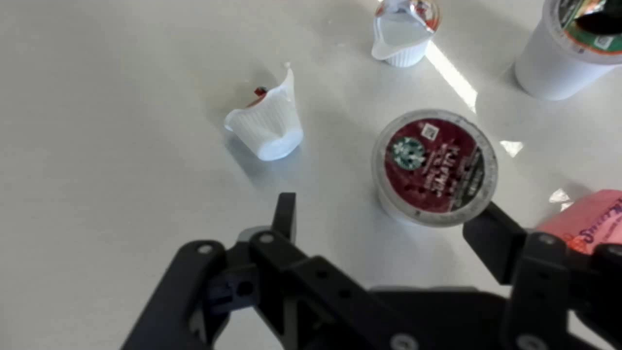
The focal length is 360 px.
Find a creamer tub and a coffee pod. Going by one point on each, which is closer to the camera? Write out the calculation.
Creamer tub: at (403, 36), depth ≈ 18.1 cm
Coffee pod: at (435, 167), depth ≈ 14.8 cm
Comparison: 14.8 < 18.1
Closer to the camera: coffee pod
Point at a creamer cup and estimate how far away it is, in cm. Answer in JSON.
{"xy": [272, 121], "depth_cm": 18.6}
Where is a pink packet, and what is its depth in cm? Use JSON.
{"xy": [600, 218], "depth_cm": 16.8}
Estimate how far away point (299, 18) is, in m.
0.23
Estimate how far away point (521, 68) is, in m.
0.20
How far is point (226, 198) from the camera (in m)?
0.20
